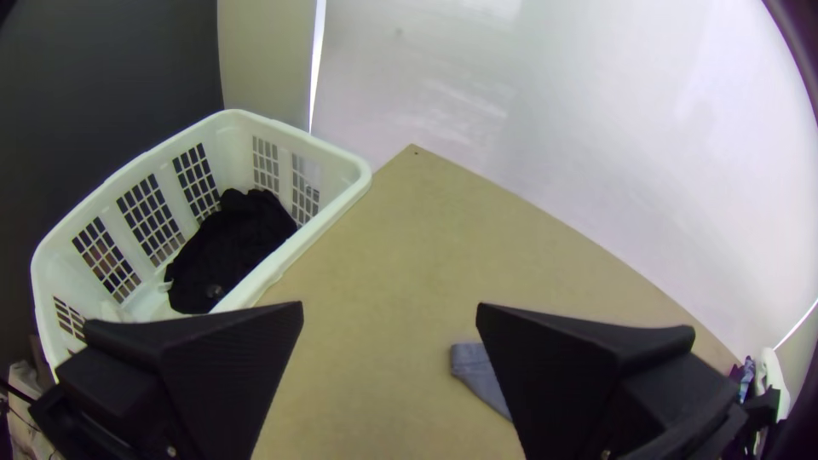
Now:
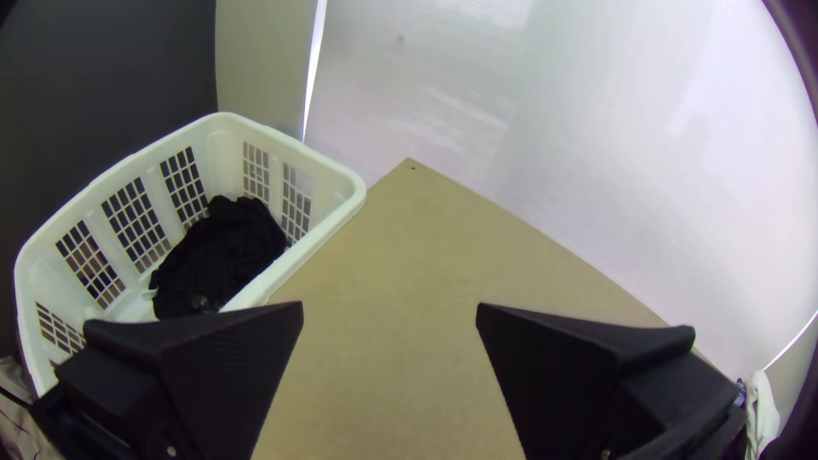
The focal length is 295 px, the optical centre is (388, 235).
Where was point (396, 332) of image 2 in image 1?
[402, 306]
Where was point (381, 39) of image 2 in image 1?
[381, 32]
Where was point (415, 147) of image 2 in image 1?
[418, 134]
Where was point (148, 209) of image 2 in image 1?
[162, 205]
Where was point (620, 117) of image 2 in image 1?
[616, 98]
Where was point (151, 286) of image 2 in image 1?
[166, 279]
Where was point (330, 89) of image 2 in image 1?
[334, 83]
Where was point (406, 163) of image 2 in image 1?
[409, 148]
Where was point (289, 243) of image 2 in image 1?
[296, 230]
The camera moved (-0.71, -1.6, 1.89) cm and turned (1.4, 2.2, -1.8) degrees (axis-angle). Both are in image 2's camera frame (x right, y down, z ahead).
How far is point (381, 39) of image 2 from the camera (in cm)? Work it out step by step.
Match in image 1: (381, 32)
Lens distortion: too large to triangulate
Depth ≈ 52.8 cm
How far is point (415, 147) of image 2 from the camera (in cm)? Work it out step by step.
Match in image 1: (418, 134)
Lens distortion: small
With the camera's turn undone = (418, 134) rotated by (-1.4, -2.2, 1.8) degrees = (409, 143)
Disparity in x = 409 - 415 = -6 px, too small to triangulate
Depth ≈ 64.7 cm
